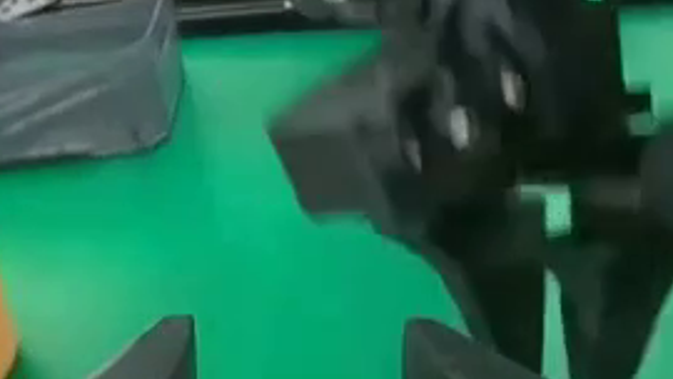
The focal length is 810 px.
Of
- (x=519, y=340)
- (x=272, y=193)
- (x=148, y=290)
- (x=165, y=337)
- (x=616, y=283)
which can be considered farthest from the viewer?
(x=272, y=193)

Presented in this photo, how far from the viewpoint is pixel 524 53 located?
0.216 m

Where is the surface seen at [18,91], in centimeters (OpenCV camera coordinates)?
(-21.8, -6.8, 53.1)

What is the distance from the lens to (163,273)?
0.458 meters

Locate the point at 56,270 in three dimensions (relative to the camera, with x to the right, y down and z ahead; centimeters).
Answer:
(-17.0, 4.9, 47.2)

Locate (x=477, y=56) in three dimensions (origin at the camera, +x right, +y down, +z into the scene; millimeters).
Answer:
(34, -33, 209)

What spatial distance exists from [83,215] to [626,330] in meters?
0.365

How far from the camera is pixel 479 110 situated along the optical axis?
8.18 inches

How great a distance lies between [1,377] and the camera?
1.317 ft

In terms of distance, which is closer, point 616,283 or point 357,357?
point 616,283

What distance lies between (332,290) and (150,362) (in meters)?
0.346

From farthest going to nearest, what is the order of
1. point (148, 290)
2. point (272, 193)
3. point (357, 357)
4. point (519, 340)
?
point (272, 193)
point (148, 290)
point (357, 357)
point (519, 340)

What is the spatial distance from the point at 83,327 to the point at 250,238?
0.109 m

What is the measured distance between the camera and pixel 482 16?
0.692 ft

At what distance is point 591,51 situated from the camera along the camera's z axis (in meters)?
0.228

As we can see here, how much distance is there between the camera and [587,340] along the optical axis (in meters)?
0.248

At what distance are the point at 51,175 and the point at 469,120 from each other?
0.420 m

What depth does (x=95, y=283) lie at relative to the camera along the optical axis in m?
0.459

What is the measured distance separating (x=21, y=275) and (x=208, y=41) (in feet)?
0.923

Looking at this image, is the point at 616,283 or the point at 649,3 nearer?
the point at 616,283

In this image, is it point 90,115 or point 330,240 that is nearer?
point 330,240

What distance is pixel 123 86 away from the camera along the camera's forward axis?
21.09 inches

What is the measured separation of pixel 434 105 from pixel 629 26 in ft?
1.458
